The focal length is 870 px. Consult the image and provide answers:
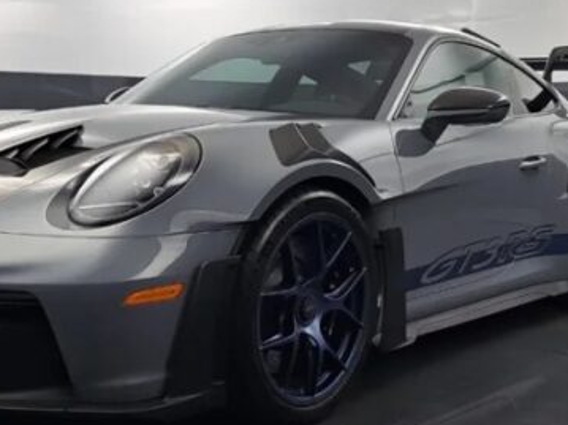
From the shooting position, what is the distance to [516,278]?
319 centimetres

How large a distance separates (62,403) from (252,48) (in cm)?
174

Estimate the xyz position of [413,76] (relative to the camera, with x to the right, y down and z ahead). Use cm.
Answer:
(41, -44, 285)

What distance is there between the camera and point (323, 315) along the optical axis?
232 centimetres

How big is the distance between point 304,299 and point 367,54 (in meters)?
1.04

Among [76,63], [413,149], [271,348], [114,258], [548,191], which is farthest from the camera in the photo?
[76,63]

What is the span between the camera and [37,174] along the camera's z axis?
207 centimetres

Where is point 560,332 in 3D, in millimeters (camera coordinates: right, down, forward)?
(1056, 464, 3486)

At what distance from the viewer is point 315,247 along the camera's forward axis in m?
2.31

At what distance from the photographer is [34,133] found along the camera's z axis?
231cm

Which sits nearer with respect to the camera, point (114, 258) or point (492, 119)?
point (114, 258)

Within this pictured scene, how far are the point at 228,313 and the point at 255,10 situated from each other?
5.61 meters

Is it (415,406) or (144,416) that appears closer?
(144,416)

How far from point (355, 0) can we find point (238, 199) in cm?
588

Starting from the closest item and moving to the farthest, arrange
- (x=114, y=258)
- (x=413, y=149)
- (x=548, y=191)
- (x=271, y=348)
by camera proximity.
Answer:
(x=114, y=258) < (x=271, y=348) < (x=413, y=149) < (x=548, y=191)

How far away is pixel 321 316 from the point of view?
2318 mm

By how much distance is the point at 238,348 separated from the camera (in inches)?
81.0

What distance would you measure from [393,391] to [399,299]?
0.99 ft

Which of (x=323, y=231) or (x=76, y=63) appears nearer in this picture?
(x=323, y=231)

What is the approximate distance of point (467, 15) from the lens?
25.8 ft

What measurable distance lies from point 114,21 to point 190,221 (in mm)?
4991

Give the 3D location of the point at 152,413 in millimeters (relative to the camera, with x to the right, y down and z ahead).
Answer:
(-294, 448, 1915)

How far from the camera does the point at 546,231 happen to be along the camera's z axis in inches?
131
